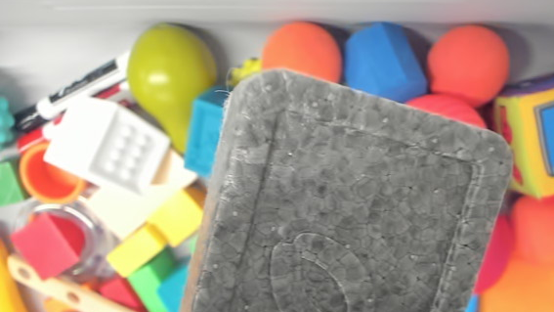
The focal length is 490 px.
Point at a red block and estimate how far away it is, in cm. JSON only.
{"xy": [51, 243], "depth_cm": 41.7}
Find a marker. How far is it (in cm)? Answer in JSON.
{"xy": [109, 74], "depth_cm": 39.8}
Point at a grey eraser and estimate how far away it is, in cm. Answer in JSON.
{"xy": [353, 201], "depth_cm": 12.3}
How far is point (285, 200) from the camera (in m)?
0.120
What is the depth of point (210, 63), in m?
0.373
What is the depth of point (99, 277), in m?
0.455
